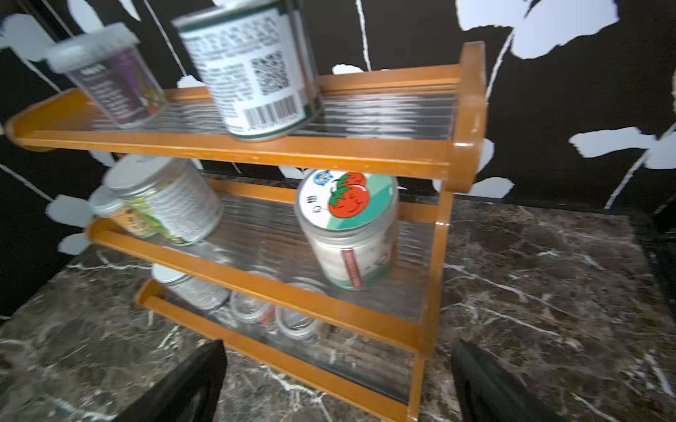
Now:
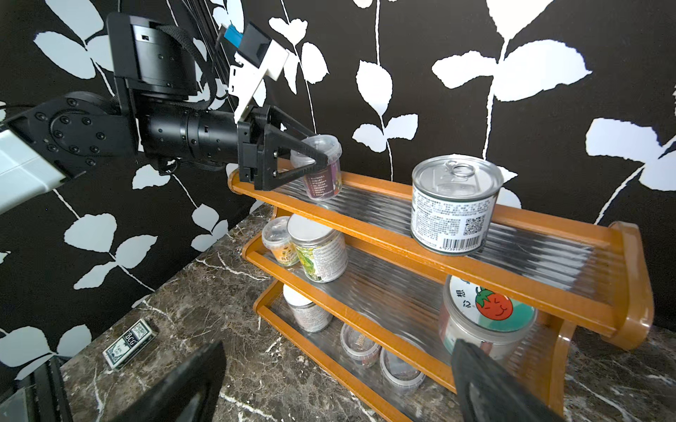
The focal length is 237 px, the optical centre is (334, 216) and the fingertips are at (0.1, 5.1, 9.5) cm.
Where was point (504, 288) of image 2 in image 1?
[324, 157]
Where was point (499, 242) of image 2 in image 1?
[344, 114]
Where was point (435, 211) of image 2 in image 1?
[206, 60]
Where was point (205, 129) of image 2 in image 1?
out of view
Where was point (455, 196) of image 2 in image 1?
[210, 14]
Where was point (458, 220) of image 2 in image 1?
[240, 65]
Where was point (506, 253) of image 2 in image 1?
[350, 122]
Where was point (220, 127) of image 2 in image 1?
out of view
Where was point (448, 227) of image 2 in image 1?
[235, 84]
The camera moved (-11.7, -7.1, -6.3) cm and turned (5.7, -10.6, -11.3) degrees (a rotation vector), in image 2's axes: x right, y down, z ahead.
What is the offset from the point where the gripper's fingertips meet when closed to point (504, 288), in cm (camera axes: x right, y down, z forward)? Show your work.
Same point in image 1: (324, 157)
Lens distortion: small
With the camera's turn undone = (324, 157) rotated by (-5.7, 10.6, 11.3) degrees = (377, 184)
Parallax in x = 377 - 504 = -127 px
Pixels from centre = 377 - 334 = 43 px
Depth = (focal length * move right - pixels from centre * move ahead) / parallax = (237 * (-11.7) - 43 * (-6.3)) / (-127) = (-2772.9 - (-270.9)) / (-127) = -2502 / (-127) = 19.7 cm
Right of the camera: about 14.2 cm
Down from the camera: about 5.6 cm
From the fingertips = (right, down, depth) - fingertips = (14.2, 5.6, 19.7) - (0.1, 5.1, 9.5) = (14.1, 0.5, 10.2) cm
Would the fingertips close on that exact spot? no
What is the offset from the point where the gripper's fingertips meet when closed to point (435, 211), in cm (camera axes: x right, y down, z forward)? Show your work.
Same point in image 1: (206, 60)
Lens distortion: small
With the camera's turn undone = (206, 60) rotated by (-5.7, 10.6, 11.3) degrees = (289, 85)
Parallax in x = 289 - 435 = -146 px
Pixels from centre = 289 - 334 = -45 px
Depth = (focal length * move right - pixels from centre * move ahead) / parallax = (237 * (-11.7) - (-45) * (-6.3)) / (-146) = (-2772.9 - 283.5) / (-146) = -3056.4 / (-146) = 20.9 cm
Right of the camera = (x - centre x) * depth / focal length = (435 - 334) * 20.9 / 237 = 8.9 cm
Down from the camera = (y - centre y) * depth / focal length = (211 - 216) * 20.9 / 237 = -0.4 cm
From the fingertips = (right, down, depth) - fingertips = (8.9, -0.4, 20.9) - (0.1, 5.1, 9.5) = (8.8, -5.5, 11.4) cm
Would the fingertips close on that exact spot? no
